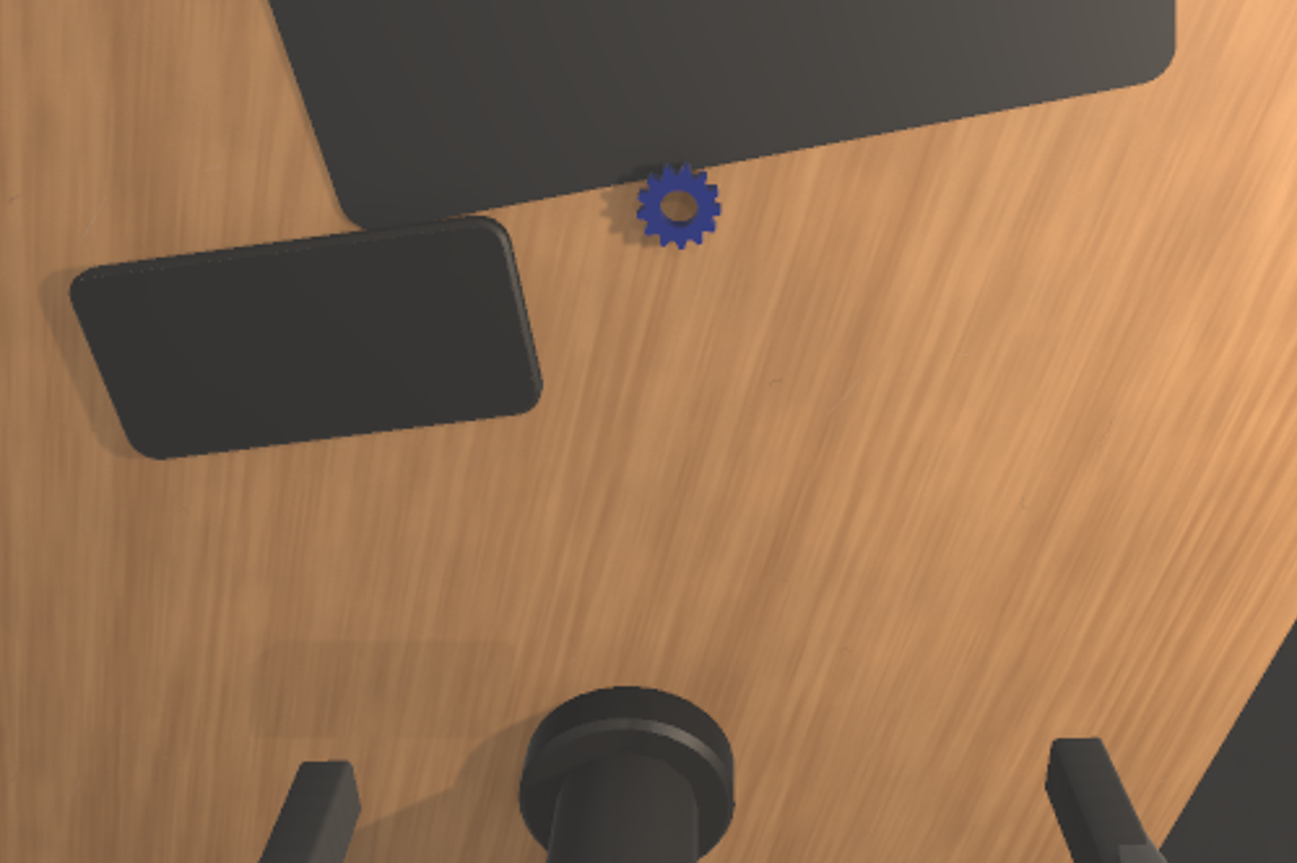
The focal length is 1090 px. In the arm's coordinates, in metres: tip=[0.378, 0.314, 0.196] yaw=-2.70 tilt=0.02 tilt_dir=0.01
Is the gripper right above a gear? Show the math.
Gear: pixel (679, 227)
Where the gripper would land: (707, 177)
Offset right in the image ~ -0.009 m
Offset up in the image ~ -0.015 m
Image right, in the arm's axes = (cos(yaw), sin(yaw)) = (cos(-2.70), sin(-2.70)) = (-0.904, -0.427)
Image up, in the arm's axes = (-sin(yaw), cos(yaw)) = (0.427, -0.904)
Move = offset right * image right + offset up * image up = -0.009 * (-0.904, -0.427) + (-0.015) * (0.427, -0.904) = (0.002, 0.017) m
Target = tip + move = (0.378, 0.314) + (0.002, 0.017) = (0.380, 0.331) m
Length of the move = sqrt(0.002**2 + 0.017**2) = 0.017 m
Lined up (within 0.02 m)? 0.017 < 0.02, so yes
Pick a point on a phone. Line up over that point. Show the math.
Phone: pixel (313, 336)
Where the gripper would land: (707, 177)
Offset right in the image ~ -0.137 m
Offset up in the image ~ -0.051 m
Image right, in the arm's axes = (cos(yaw), sin(yaw)) = (cos(-2.70), sin(-2.70)) = (-0.904, -0.427)
Image up, in the arm's axes = (-sin(yaw), cos(yaw)) = (0.427, -0.904)
Move = offset right * image right + offset up * image up = -0.137 * (-0.904, -0.427) + (-0.051) * (0.427, -0.904) = (0.102, 0.105) m
Target = tip + move = (0.378, 0.314) + (0.102, 0.105) = (0.480, 0.419) m
Length of the move = sqrt(0.102**2 + 0.105**2) = 0.146 m
Lined up before moving (within 0.02 m)? 0.146 >= 0.02, so no
